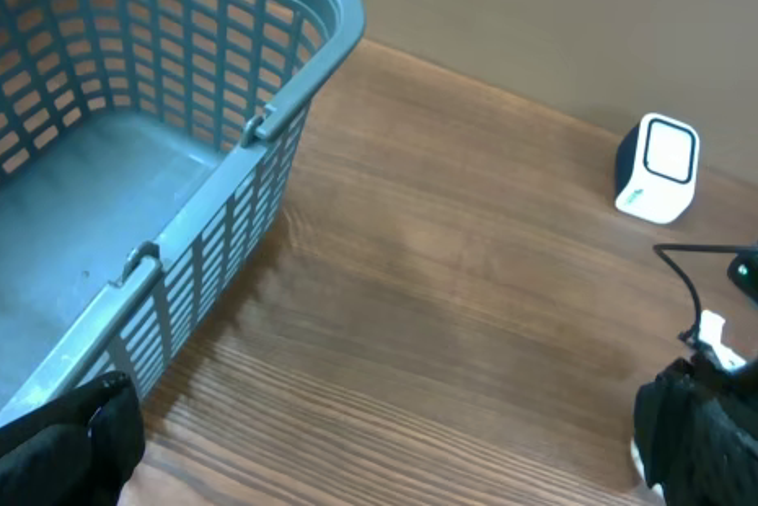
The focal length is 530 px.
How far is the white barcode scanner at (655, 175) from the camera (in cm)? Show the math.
True span ≈ 14.4 cm
Edges: (650, 220), (662, 115)
Span in pixels = √((662 − 650)² + (220 − 115)²) = 106 px
Depth = focal length × true span / span in pixels = 530 × 14.4 / 106 = 72.0 cm
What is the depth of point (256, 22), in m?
0.435
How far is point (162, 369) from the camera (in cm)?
43.2
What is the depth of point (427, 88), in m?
0.771
